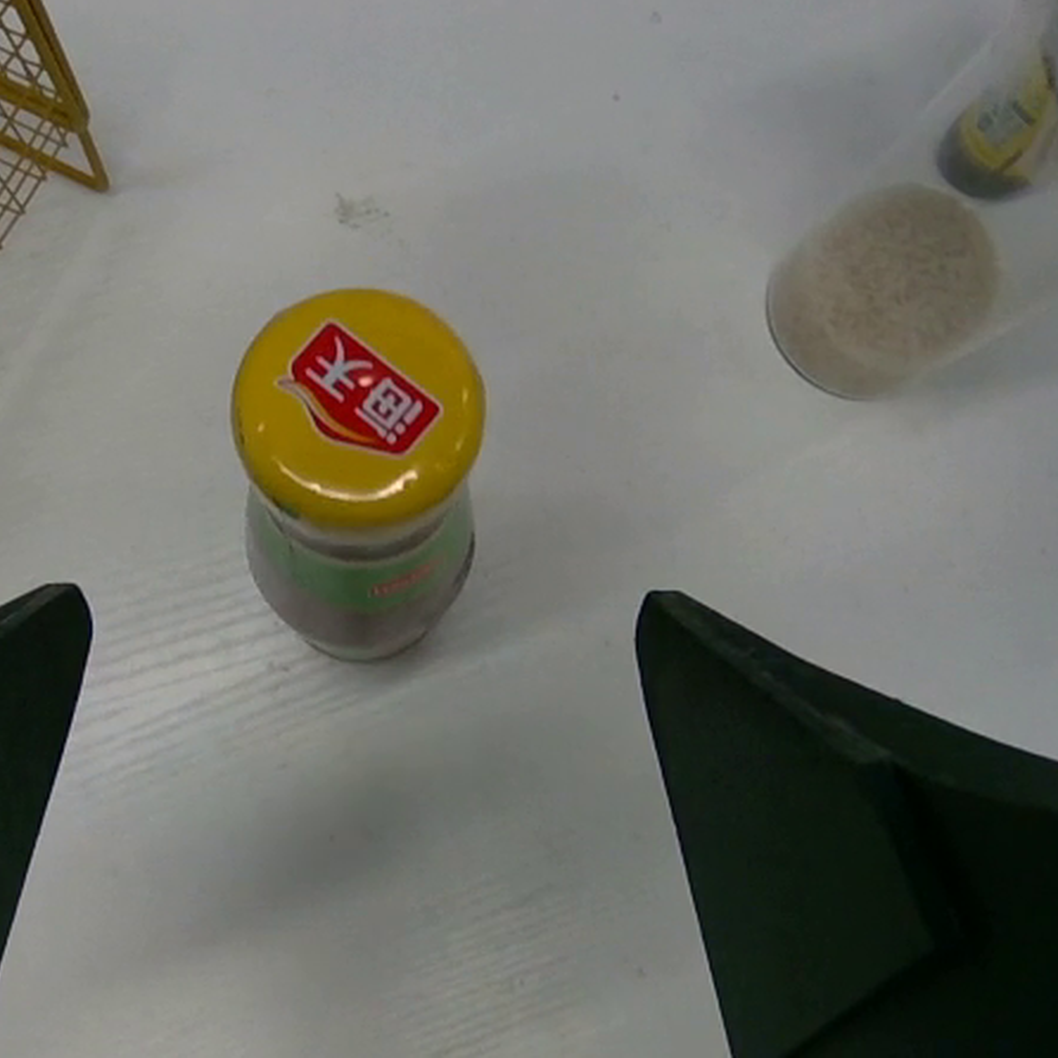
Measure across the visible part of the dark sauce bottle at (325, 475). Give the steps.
True span ~ 2.8 cm
Opposite edges: (247, 475), (468, 475)
Span in pixels = 468 - 247 = 221 px
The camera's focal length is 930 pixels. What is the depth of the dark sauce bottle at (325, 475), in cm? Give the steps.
Depth = focal length * true span / span in pixels = 930 * 2.8 / 221 = 11.8 cm
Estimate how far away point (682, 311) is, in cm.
32.2
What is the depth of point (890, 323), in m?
0.273
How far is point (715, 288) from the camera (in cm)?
32.5
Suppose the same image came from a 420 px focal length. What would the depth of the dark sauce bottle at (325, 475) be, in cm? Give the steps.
Depth = focal length * true span / span in pixels = 420 * 2.8 / 221 = 5.3 cm
